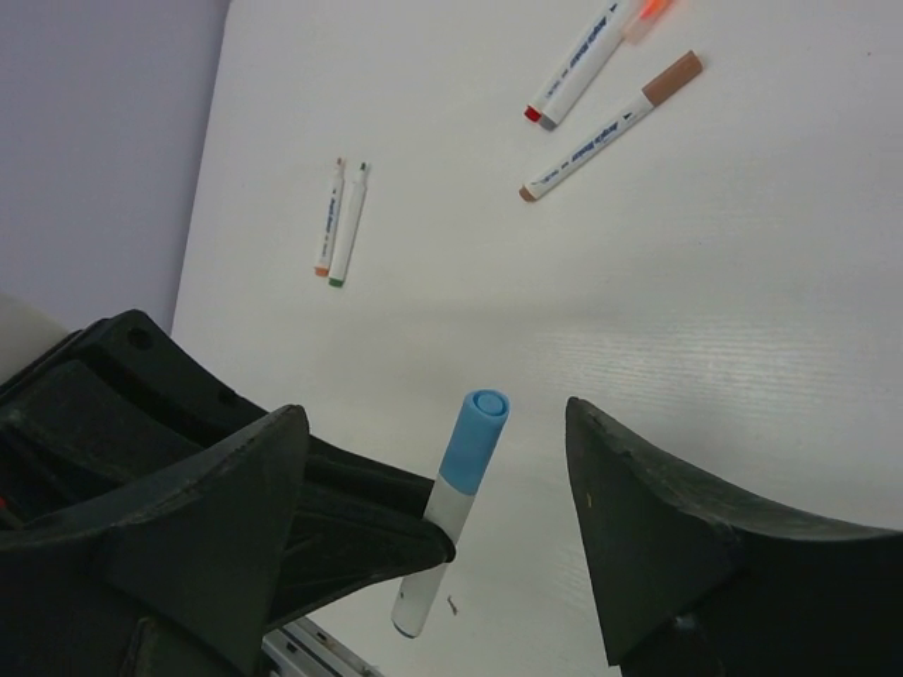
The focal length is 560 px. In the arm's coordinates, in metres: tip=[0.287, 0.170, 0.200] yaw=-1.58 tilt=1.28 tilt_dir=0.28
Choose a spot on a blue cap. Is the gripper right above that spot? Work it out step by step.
Blue cap: pixel (481, 419)
Spot straight below the gripper: (692, 454)
Error right in the picture ≈ 0.012 m (measured in the arm's xy plane; from this camera angle, the point appears left of the landing spot)
Error up in the picture ≈ -0.002 m
Picture right, in the arm's axes = (cos(yaw), sin(yaw)) = (cos(-1.58), sin(-1.58)) = (-0.009, -1.000)
Picture up, in the arm's axes = (-sin(yaw), cos(yaw)) = (1.000, -0.009)
Move = error right × picture right + error up × picture up = 0.012 × (-0.009, -1.000) + (-0.002) × (1.000, -0.009) = (-0.002, -0.012) m
Target = tip + move = (0.287, 0.170) + (-0.002, -0.012) = (0.285, 0.158) m
Length of the move = √((-0.002)² + (-0.012)²) = 0.012 m
Lined up (within 0.02 m)? 0.012 < 0.02, so yes
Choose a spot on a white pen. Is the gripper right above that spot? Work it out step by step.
White pen: pixel (359, 186)
Spot straight below the gripper: (692, 454)
Error right in the picture ≈ -0.253 m
Error up in the picture ≈ 0.252 m
Picture right, in the arm's axes = (cos(yaw), sin(yaw)) = (cos(-1.58), sin(-1.58)) = (-0.009, -1.000)
Picture up, in the arm's axes = (-sin(yaw), cos(yaw)) = (1.000, -0.009)
Move = error right × picture right + error up × picture up = -0.253 × (-0.009, -1.000) + 0.252 × (1.000, -0.009) = (0.254, 0.251) m
Target = tip + move = (0.287, 0.170) + (0.254, 0.251) = (0.541, 0.421) m
Length of the move = √(0.254² + 0.251²) = 0.357 m
Lined up (within 0.02 m)? 0.357 ≥ 0.02, so no
